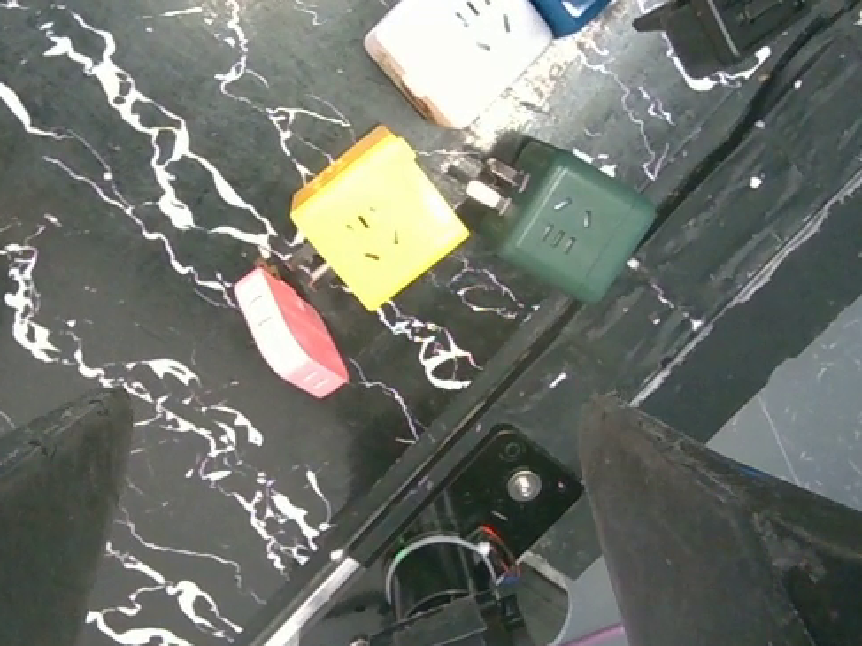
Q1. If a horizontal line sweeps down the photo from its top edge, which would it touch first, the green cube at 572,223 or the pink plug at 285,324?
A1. the green cube

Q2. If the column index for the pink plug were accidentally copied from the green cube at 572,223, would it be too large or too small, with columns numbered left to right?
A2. too large

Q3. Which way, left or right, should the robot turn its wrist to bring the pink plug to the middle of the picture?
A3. left

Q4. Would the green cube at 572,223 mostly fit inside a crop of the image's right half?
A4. yes

